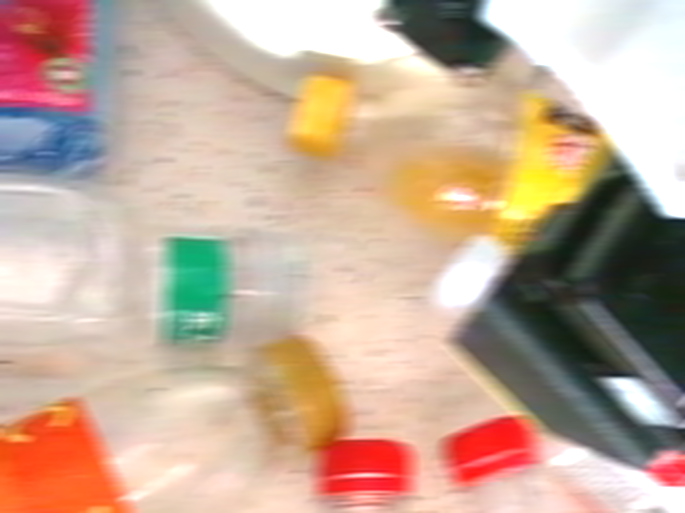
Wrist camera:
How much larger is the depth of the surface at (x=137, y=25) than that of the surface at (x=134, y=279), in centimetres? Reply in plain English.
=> Approximately 8.8cm.
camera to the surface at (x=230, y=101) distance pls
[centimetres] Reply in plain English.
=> It's 36.5cm away.
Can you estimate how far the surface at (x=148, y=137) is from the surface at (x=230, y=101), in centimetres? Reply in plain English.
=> They're about 3.6cm apart.
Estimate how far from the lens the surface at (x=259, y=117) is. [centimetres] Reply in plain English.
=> Approximately 36.4cm.
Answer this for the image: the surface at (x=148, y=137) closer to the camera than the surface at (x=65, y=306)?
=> no
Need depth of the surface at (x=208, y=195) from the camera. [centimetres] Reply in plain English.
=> Looks like 34.8cm.
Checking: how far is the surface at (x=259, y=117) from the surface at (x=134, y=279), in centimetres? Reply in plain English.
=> It's about 10.7cm.
